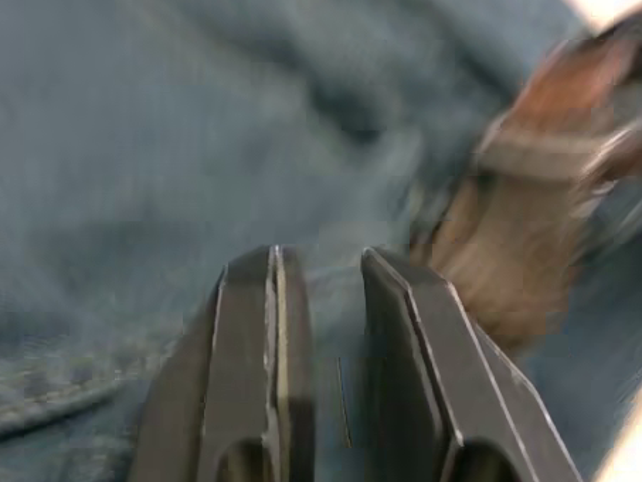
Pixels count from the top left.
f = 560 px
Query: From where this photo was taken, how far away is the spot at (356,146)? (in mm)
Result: Estimated at 174 mm.
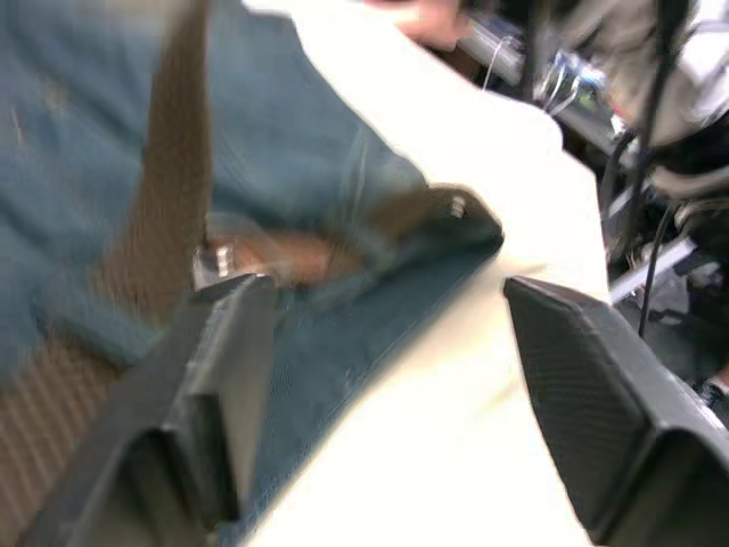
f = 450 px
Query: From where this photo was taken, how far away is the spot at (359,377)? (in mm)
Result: Estimated at 216 mm.
